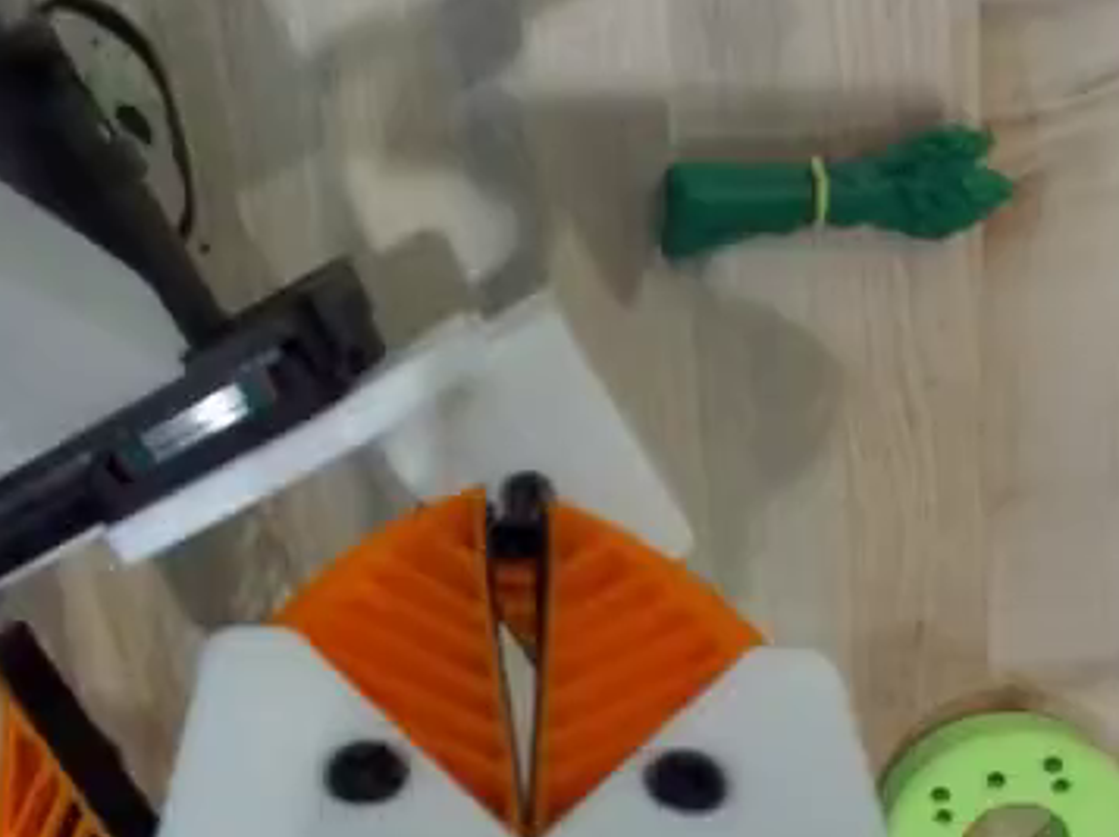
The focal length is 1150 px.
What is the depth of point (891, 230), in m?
0.349
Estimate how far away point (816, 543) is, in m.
0.390
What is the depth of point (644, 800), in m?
0.121
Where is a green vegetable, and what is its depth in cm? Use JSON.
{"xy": [835, 192], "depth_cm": 33.8}
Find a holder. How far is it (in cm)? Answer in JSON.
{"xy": [929, 810], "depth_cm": 39.2}
